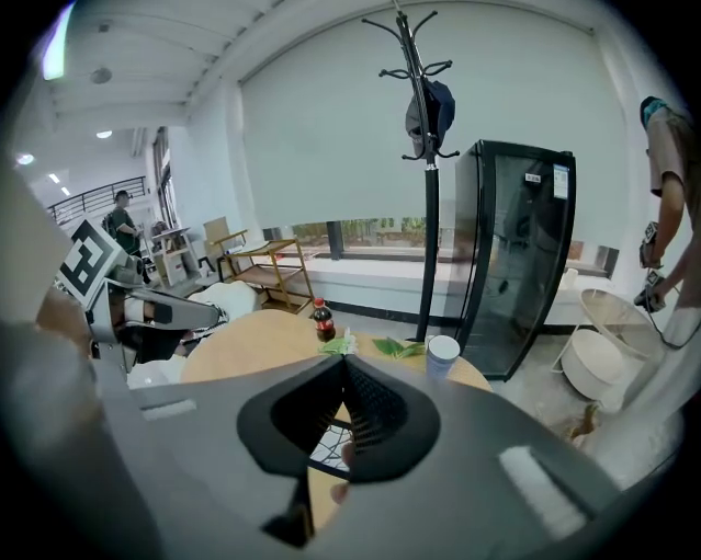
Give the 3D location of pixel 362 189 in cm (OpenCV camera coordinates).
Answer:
(8.2, -60.9, 101.9)

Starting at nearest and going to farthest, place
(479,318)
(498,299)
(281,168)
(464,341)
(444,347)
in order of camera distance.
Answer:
(444,347) → (498,299) → (479,318) → (464,341) → (281,168)

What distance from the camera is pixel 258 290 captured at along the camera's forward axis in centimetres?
146.1

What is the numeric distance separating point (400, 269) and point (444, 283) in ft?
1.014

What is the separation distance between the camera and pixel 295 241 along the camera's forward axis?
101.9cm

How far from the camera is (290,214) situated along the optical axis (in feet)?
4.379

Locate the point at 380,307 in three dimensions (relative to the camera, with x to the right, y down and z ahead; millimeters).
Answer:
(214, 199, 1184)

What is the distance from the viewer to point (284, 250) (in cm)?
173.5

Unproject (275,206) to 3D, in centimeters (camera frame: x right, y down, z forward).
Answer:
(-68.1, -66.8, 135.4)

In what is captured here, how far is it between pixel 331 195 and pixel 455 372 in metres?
1.217

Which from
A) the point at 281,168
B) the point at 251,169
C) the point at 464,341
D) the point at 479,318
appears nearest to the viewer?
the point at 479,318

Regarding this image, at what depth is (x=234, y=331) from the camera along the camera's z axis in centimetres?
58.4

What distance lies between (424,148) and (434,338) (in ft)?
1.991

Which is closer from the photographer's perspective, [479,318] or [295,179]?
[479,318]

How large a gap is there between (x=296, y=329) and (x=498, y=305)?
0.740 m

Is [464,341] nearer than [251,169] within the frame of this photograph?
Yes

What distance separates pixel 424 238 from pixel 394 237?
0.735 feet

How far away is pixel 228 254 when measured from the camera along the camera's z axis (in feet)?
3.402

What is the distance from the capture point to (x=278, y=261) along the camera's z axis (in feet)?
5.083

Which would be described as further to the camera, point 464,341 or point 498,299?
point 464,341

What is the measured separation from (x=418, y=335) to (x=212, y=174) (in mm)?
2348

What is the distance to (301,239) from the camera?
163.1 centimetres

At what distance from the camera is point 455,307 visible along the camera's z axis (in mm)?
682
